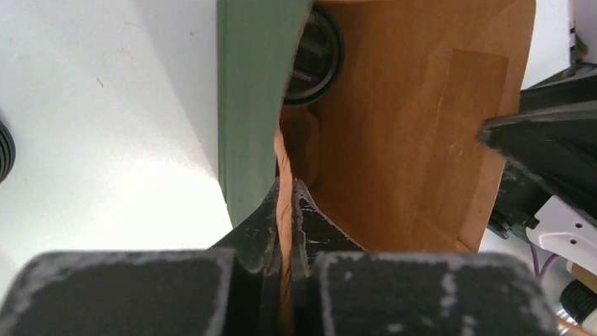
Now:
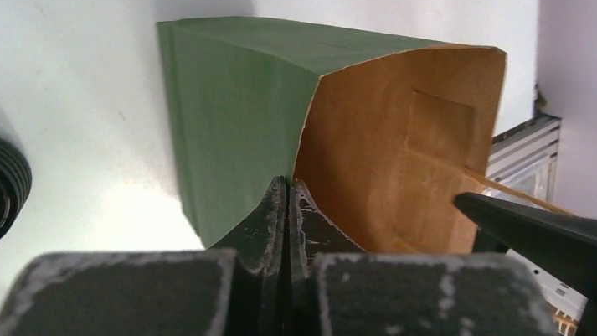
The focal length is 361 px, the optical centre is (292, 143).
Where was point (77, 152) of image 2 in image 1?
[60, 121]
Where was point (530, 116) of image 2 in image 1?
[567, 65]
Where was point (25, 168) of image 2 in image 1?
[6, 137]
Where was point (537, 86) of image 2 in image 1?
[573, 31]
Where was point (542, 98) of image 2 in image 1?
[583, 45]
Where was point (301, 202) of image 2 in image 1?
on the gripper
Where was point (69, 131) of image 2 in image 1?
[49, 101]
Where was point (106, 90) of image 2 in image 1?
[81, 56]
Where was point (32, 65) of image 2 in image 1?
[4, 34]
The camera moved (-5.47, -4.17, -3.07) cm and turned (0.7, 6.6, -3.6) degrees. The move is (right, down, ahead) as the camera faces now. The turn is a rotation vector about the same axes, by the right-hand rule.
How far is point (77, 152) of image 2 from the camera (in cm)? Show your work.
Same point in image 1: (60, 121)
Lens distortion: small
Corrected for the turn = (60, 121) rotated by (-0.7, -6.6, 3.6) degrees = (-2, 107)
Parallax in x = -2 - 77 = -79 px
Pixels from centre = -2 - 292 = -294 px
Depth = (focal length × move right - pixels from centre × move ahead) / parallax = (361 × (-5.47) - (-294) × (-3.07)) / (-79) = (-1974.67 - 902.58) / (-79) = -2877.25 / (-79) = 36.4 cm
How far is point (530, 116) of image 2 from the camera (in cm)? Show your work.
Same point in image 1: (567, 65)
Lens distortion: small
Corrected for the turn = (567, 65) rotated by (-0.7, -6.6, 3.6) degrees = (510, 90)
Parallax in y = 90 - 116 = -26 px
Pixels from centre = 90 - 143 = -53 px
Depth = (focal length × move down - pixels from centre × move ahead) / parallax = (361 × (-4.17) - (-53) × (-3.07)) / (-26) = (-1505.37 - 162.71) / (-26) = -1668.08 / (-26) = 64.2 cm
